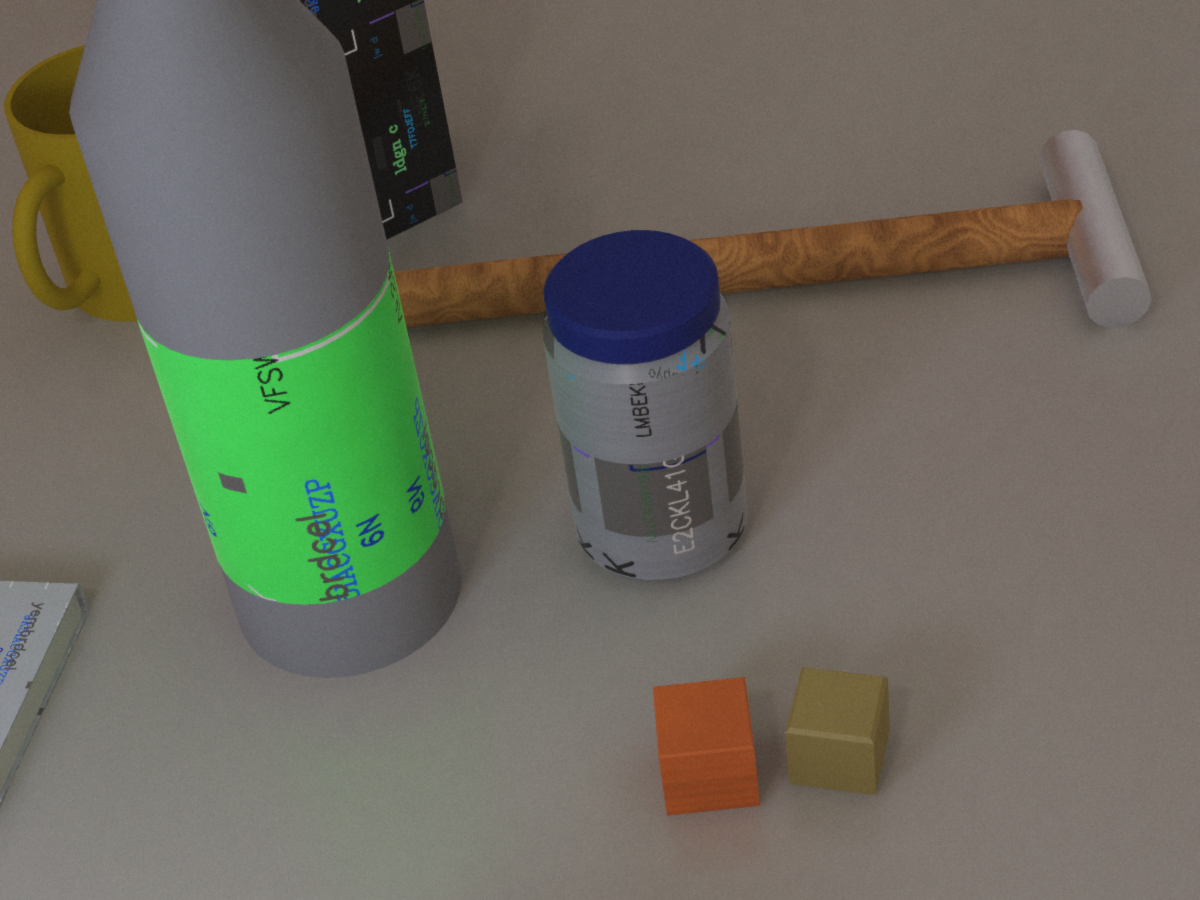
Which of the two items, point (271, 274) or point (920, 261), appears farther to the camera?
point (920, 261)

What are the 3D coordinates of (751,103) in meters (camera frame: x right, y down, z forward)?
(0.075, -0.172, 1.037)

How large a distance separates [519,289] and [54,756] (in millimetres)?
286

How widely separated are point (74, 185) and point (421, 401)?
0.25 metres

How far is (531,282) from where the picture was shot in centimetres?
91.3

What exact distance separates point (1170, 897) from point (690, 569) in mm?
215

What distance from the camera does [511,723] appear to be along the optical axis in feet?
2.48

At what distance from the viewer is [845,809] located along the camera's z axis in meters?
0.71

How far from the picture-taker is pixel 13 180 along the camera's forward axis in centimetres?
106.2

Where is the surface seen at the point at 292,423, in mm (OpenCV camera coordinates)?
(-103, -9, 697)

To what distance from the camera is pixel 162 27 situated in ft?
2.02

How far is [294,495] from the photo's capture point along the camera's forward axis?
71.8cm

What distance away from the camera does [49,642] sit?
0.79 meters

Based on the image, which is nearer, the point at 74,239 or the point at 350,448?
the point at 350,448

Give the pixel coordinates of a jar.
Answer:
(646,403)

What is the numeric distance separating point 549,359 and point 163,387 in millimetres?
136

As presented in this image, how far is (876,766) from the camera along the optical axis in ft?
2.31

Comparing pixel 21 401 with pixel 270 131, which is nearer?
pixel 270 131
